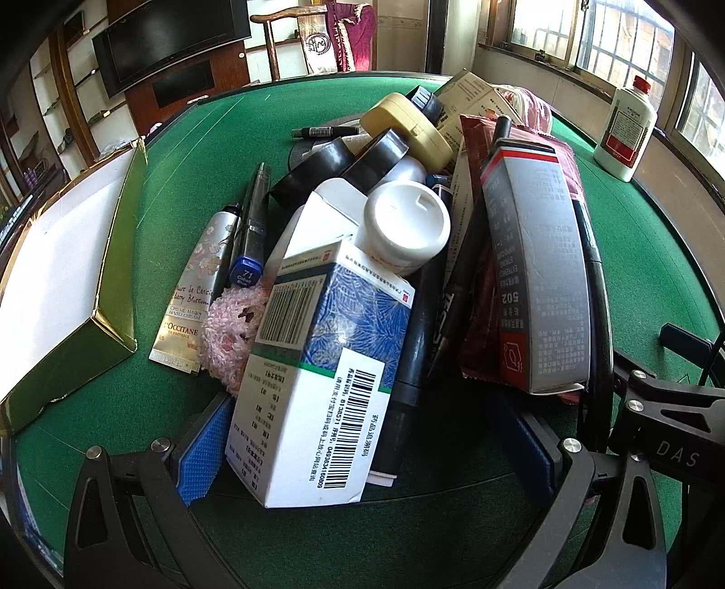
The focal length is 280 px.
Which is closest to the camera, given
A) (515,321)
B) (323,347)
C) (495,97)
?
(323,347)

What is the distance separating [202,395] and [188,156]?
324mm

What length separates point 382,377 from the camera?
0.086 m

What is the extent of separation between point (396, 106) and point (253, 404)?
18.1 cm

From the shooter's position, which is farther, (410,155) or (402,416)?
(410,155)

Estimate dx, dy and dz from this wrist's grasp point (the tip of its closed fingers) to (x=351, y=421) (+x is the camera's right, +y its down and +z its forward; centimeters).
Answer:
(-0.3, -0.1, -5.3)

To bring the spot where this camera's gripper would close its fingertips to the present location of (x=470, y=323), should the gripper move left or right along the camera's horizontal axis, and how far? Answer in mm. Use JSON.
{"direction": "right", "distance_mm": 48}

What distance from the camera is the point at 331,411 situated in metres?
0.073

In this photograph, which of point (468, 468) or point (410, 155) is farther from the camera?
point (410, 155)

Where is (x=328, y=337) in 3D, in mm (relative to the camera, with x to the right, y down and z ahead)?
(-9, 8, 75)

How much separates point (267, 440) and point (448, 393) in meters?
0.087

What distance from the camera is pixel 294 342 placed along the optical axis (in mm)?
75

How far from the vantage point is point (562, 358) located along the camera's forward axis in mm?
84

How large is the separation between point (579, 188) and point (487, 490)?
0.560 feet

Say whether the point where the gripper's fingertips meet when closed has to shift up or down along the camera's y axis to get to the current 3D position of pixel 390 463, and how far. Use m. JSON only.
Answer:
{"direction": "down", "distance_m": 0.019}

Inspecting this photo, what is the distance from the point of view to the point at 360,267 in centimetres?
8.5

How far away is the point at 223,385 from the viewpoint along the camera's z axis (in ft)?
0.419

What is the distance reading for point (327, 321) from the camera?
7.6 cm

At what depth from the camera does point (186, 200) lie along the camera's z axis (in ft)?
0.715

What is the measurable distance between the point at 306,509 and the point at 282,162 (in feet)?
0.914

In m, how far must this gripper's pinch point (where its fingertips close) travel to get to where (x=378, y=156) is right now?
0.123

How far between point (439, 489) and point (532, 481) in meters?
0.048

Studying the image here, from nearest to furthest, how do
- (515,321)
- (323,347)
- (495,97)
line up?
1. (323,347)
2. (515,321)
3. (495,97)

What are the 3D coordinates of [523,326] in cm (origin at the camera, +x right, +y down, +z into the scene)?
(6.0, 0.7, 9.2)

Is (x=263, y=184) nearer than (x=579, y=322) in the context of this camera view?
No

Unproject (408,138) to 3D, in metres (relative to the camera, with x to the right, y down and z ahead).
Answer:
(0.028, -0.107, 0.151)

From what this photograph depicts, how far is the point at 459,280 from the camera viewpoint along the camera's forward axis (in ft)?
0.388
